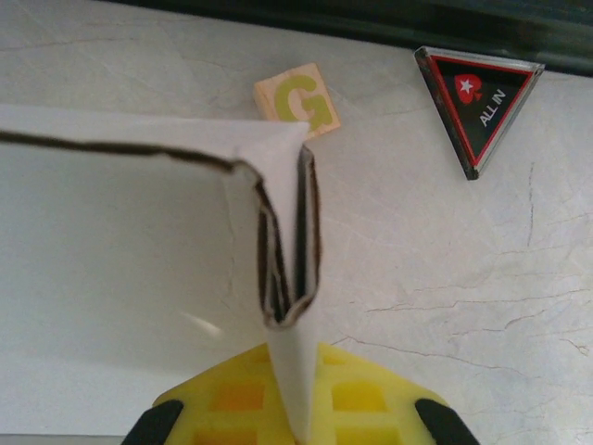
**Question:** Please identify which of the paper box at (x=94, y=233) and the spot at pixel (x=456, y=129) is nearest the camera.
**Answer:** Of the paper box at (x=94, y=233) and the spot at pixel (x=456, y=129), the lower depth value goes to the paper box at (x=94, y=233).

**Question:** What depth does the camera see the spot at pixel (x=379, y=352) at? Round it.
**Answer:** The depth of the spot at pixel (x=379, y=352) is 0.18 m.

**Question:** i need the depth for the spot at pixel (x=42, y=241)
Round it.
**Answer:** The z-distance from the camera to the spot at pixel (x=42, y=241) is 0.14 m.

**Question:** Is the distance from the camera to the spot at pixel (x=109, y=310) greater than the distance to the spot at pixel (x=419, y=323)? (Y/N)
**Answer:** N

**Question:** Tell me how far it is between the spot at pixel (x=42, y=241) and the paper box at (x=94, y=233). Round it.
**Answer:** The vector from the spot at pixel (x=42, y=241) to the paper box at (x=94, y=233) has a length of 0.02 m.

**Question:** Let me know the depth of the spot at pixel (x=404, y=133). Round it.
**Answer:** The photo places the spot at pixel (x=404, y=133) at a depth of 0.18 m.

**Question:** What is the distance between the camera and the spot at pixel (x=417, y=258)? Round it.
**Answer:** The spot at pixel (x=417, y=258) appears at a camera distance of 0.19 m.

